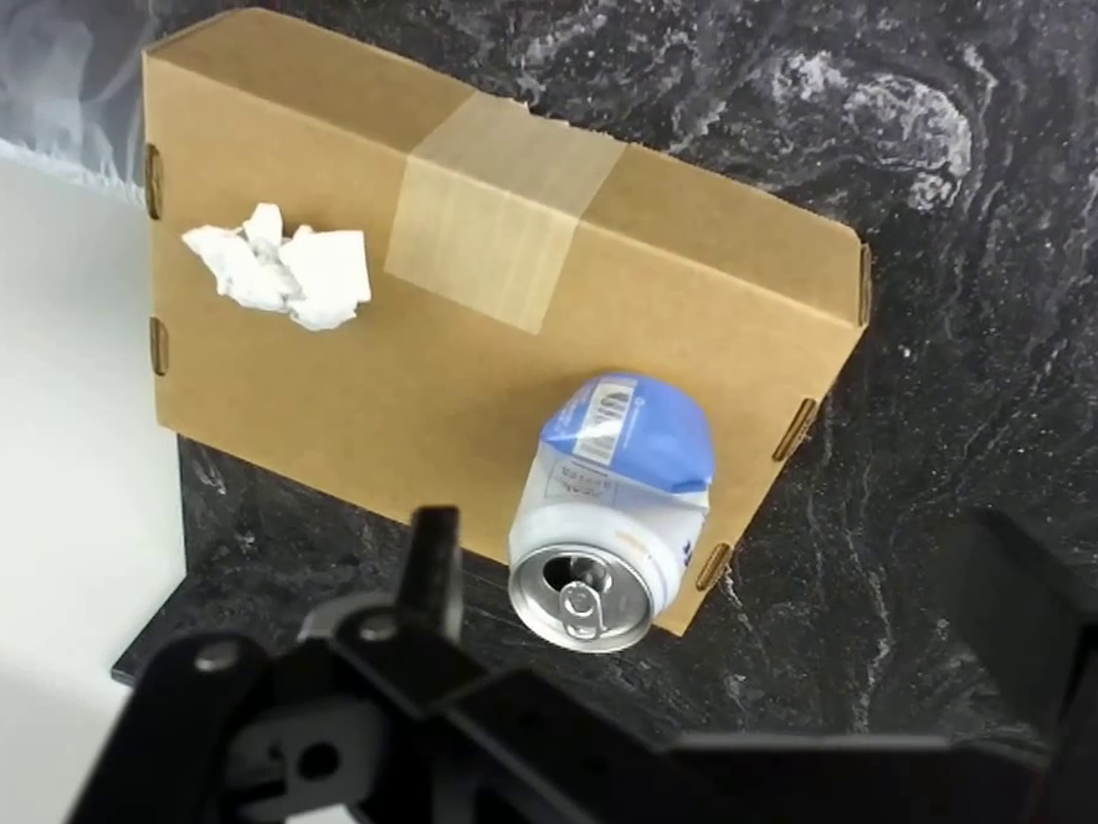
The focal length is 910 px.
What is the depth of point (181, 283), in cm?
44.6
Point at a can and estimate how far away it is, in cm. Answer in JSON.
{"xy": [612, 511], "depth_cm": 32.5}
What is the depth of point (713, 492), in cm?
43.2
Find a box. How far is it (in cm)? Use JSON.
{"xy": [579, 259], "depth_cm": 37.8}
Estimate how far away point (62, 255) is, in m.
1.009
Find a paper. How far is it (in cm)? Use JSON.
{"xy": [298, 275], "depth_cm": 38.7}
